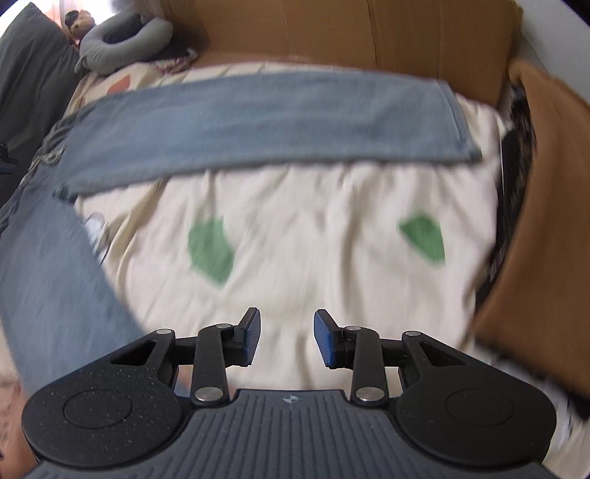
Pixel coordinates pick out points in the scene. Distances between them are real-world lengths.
The spot at x=153, y=139 lies at a distance from the spot at x=245, y=113 of about 159 mm.
The depth of the spot at x=245, y=113 is 358 mm.
Seen from the camera, the spot at x=450, y=217 lies at a depth of 236 mm.
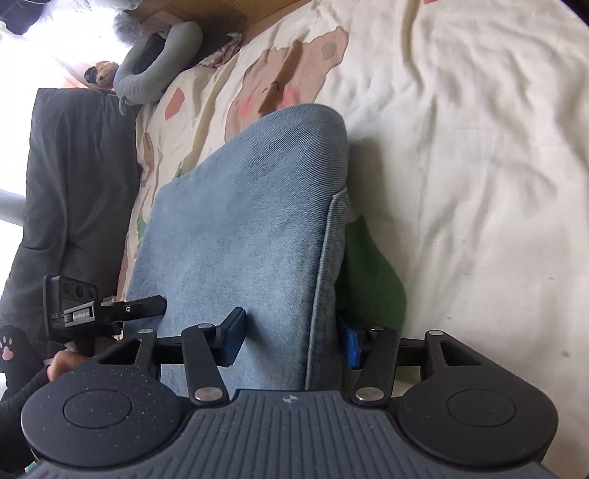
The spot at x=188, y=64 lies at a distance from the spot at x=317, y=275 of about 640 mm.
The depth of the spot at x=188, y=64 is 487 mm.
Seen from the camera, the spot at x=89, y=213 lies at a depth of 603 mm.
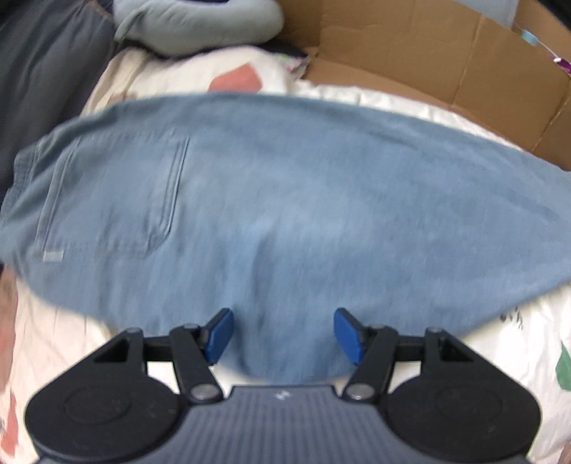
The spot at x=250, y=59 lies at a distance from the spot at x=450, y=89 of about 407 mm.
The depth of the spot at x=303, y=122 is 237 mm.
Seen from the camera, the spot at x=98, y=280 lies at a depth of 173 mm.
